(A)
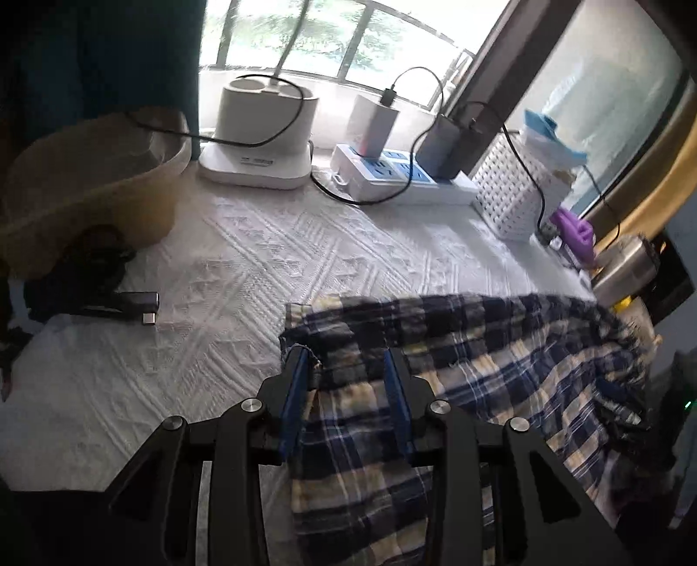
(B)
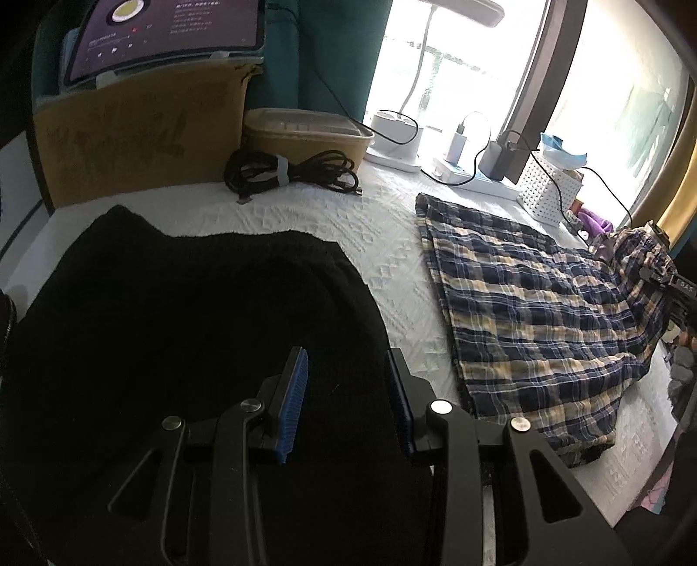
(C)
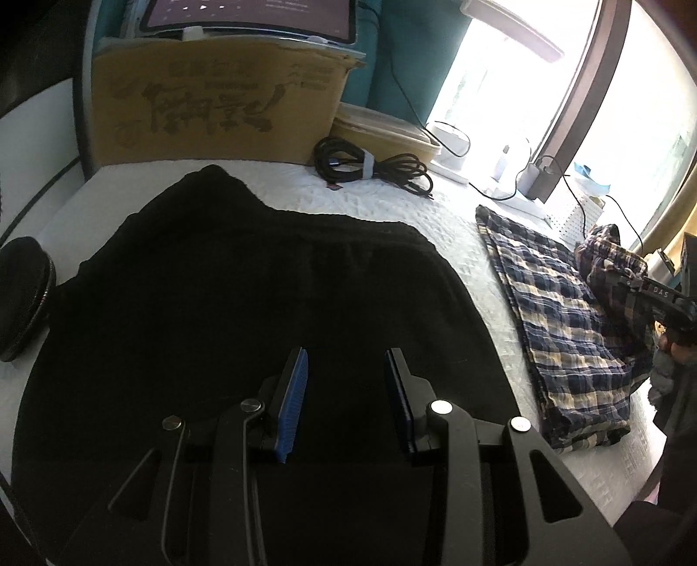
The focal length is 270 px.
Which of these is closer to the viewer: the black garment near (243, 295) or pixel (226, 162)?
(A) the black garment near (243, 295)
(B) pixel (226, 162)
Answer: A
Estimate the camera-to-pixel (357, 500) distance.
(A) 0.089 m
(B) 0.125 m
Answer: A
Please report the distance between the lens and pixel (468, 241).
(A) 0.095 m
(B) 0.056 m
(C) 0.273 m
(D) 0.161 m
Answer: C
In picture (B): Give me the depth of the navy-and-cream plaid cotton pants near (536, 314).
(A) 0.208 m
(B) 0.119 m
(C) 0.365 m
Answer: A
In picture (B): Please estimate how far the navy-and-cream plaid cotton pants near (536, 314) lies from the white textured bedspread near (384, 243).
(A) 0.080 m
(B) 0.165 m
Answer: B
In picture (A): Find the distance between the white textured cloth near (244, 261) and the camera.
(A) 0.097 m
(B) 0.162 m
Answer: B
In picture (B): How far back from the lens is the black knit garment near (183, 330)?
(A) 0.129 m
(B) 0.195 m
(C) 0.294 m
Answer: A
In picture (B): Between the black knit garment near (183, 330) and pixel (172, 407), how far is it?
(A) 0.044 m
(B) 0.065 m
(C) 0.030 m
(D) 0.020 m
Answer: A
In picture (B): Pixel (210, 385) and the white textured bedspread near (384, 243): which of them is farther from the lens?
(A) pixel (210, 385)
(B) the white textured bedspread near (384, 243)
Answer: B
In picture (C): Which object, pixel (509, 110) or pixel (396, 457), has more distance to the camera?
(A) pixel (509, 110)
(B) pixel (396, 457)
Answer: A
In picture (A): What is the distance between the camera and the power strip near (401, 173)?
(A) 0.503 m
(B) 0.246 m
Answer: B
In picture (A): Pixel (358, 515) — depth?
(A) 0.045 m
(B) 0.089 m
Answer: B
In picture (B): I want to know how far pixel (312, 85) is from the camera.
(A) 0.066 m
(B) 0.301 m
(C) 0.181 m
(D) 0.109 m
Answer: B
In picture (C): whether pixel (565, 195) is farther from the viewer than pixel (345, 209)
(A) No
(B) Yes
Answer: B
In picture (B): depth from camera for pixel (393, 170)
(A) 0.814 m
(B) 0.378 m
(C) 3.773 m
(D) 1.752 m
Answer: B
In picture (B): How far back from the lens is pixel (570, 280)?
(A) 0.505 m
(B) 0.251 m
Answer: B
